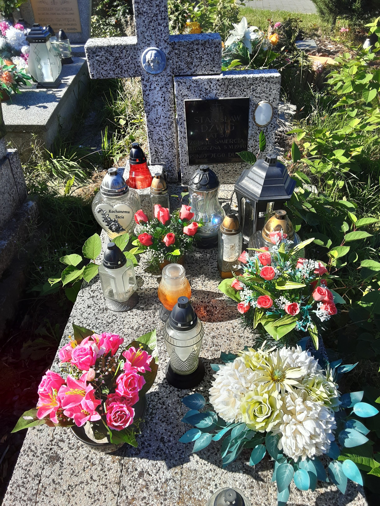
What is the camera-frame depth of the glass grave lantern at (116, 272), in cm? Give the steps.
Edge pixels: (111, 242), (123, 311)
Actual size parallel to the image plane: about 24.4 cm
Size in the image = sqrt((123 - 111)^2 + (311 - 242)^2) = 70 px
Focal length: about 410 px
Depth = focal length * actual size / size in the image = 410 * 24.4 / 70 = 142.9 cm
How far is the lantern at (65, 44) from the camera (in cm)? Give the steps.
Edge pixels: (61, 29), (68, 64)
Actual size parallel to the image plane: about 31.7 cm
Size in the image = sqrt((68 - 61)^2 + (64 - 29)^2) = 36 px
Depth = focal length * actual size / size in the image = 410 * 31.7 / 36 = 361.0 cm
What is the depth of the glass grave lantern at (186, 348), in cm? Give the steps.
Edge pixels: (182, 296), (184, 388)
Actual size parallel to the image plane: about 25.7 cm
Size in the image = sqrt((184 - 182)^2 + (388 - 296)^2) = 92 px
Depth = focal length * actual size / size in the image = 410 * 25.7 / 92 = 114.5 cm
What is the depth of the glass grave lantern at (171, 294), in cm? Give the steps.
Edge pixels: (165, 265), (165, 322)
Actual size parallel to the image plane: about 19.0 cm
Size in the image = 322 - 265 = 57 px
Depth = focal length * actual size / size in the image = 410 * 19.0 / 57 = 136.7 cm
